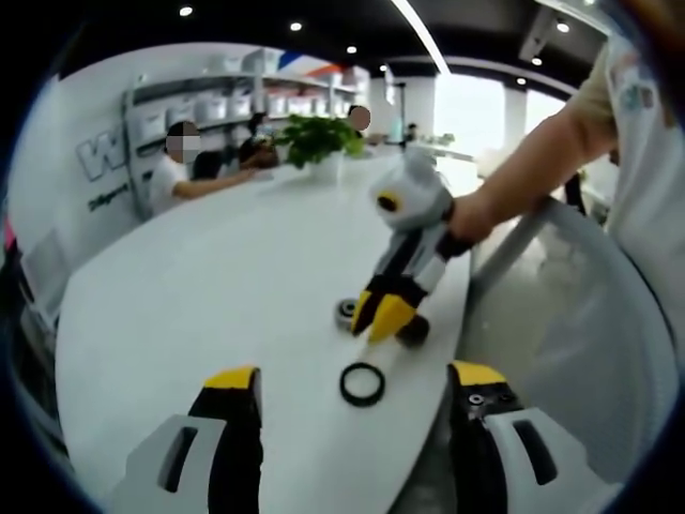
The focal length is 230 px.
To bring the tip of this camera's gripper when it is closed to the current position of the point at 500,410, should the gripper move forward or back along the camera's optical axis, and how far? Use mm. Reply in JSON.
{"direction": "back", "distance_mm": 58}

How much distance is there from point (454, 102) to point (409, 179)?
5.129m

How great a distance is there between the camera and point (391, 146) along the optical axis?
189.8 cm

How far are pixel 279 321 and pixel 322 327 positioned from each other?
0.060 meters

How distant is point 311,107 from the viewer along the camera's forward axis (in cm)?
272.4

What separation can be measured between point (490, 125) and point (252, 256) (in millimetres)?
5124

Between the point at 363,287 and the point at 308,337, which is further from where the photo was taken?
the point at 363,287

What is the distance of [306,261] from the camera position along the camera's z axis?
405 millimetres

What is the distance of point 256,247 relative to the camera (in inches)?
17.94

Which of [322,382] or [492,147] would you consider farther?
[492,147]

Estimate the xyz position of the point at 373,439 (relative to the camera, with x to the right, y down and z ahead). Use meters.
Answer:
(0.021, 0.161, 0.161)

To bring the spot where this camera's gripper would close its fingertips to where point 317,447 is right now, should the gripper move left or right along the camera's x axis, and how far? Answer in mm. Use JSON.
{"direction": "left", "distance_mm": 33}

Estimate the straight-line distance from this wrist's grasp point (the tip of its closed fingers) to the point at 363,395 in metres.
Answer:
0.114

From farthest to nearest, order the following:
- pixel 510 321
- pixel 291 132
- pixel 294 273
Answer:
pixel 291 132
pixel 294 273
pixel 510 321

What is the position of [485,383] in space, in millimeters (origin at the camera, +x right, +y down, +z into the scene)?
(60, 53, 78)

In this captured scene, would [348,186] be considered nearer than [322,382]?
No

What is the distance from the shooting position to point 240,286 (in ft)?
1.146

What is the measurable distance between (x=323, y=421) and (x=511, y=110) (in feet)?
17.906

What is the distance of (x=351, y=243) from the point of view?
0.455m

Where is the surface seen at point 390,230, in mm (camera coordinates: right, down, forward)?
(89, -73, 500)

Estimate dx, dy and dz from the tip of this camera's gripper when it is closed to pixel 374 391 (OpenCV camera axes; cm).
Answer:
(2.1, 7.2, 8.9)

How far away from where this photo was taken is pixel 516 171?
19.1 cm

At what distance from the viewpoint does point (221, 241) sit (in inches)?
19.45

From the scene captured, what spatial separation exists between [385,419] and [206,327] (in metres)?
0.266

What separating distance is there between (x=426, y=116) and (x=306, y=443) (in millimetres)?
5310

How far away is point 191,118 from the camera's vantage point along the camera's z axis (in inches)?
53.68

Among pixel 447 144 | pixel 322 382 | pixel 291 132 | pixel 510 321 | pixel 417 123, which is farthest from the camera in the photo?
pixel 417 123
